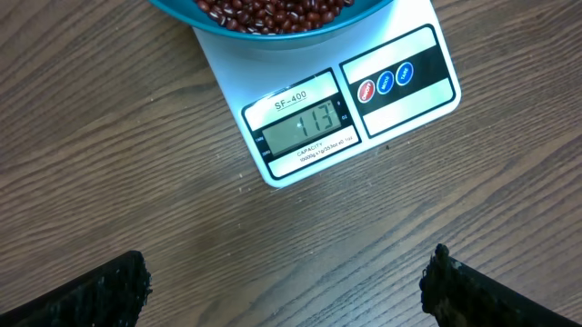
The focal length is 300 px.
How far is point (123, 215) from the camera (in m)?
0.226
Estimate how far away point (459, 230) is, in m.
0.227
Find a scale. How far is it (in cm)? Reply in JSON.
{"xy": [326, 98], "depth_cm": 20.3}
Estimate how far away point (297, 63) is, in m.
0.199
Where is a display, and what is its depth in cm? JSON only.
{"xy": [316, 121], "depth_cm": 20.5}
